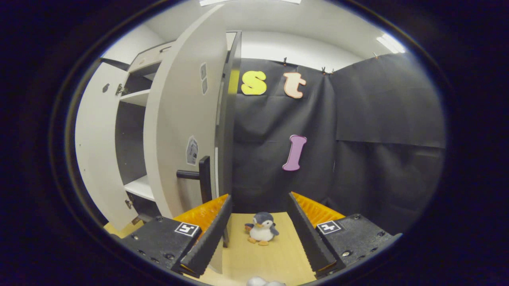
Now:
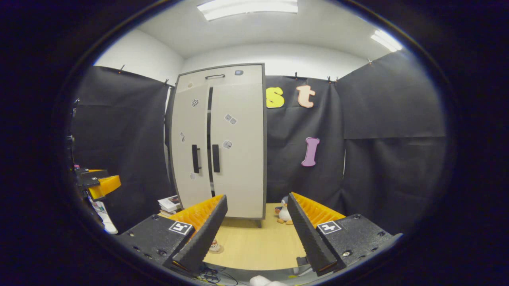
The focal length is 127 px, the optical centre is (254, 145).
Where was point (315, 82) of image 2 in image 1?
[306, 71]
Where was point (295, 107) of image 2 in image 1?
[279, 97]
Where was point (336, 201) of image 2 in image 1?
hidden
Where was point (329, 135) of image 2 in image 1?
[318, 134]
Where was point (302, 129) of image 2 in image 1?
[285, 124]
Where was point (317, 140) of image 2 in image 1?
[304, 139]
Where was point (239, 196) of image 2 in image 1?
hidden
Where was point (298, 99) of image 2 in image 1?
[285, 88]
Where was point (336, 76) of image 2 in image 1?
[332, 68]
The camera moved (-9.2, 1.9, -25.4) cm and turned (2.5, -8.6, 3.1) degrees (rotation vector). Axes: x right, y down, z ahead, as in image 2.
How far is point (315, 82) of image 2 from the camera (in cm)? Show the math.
In image 1: (306, 71)
Lens distortion: too large to triangulate
Estimated depth ≈ 108.8 cm
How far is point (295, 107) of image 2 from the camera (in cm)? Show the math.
In image 1: (279, 97)
Lens distortion: too large to triangulate
Estimated depth ≈ 113.3 cm
